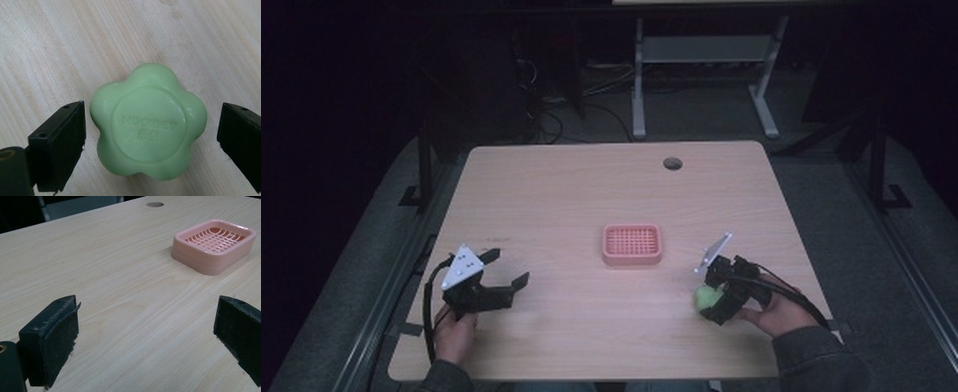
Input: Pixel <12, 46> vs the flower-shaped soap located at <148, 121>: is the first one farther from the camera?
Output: Yes
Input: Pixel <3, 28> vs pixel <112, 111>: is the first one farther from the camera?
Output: Yes
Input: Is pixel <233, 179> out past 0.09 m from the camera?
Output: Yes
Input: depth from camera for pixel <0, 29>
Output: 0.123 m, roughly.
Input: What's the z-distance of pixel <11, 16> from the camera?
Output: It's roughly 0.122 m from the lens.
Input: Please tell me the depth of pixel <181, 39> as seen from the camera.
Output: Depth: 0.125 m.
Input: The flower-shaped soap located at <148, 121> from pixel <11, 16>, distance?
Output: It's about 0.118 m.
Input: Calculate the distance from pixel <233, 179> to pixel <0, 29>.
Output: Around 0.198 m.
